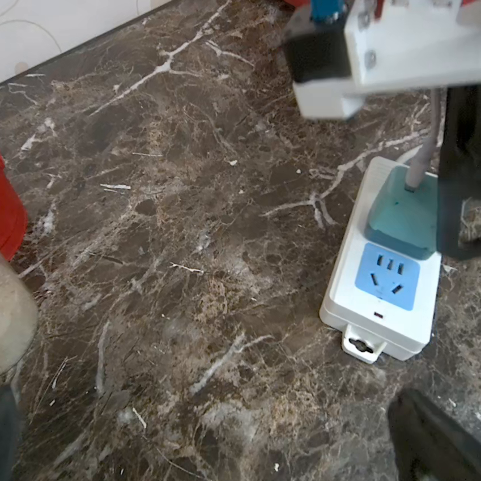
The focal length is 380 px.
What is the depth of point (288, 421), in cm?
22.0
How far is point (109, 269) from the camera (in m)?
0.278
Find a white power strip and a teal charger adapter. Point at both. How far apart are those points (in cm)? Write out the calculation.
White power strip: at (383, 325), depth ≈ 22.0 cm
Teal charger adapter: at (403, 218), depth ≈ 22.5 cm
Gap across the image ≈ 5.9 cm
Depth gap = 22.5 - 22.0 = 0.5 cm
Distance = √(gap across the image² + depth gap²) = √(5.9² + 0.5²) = 5.9 cm
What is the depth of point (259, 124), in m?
0.365
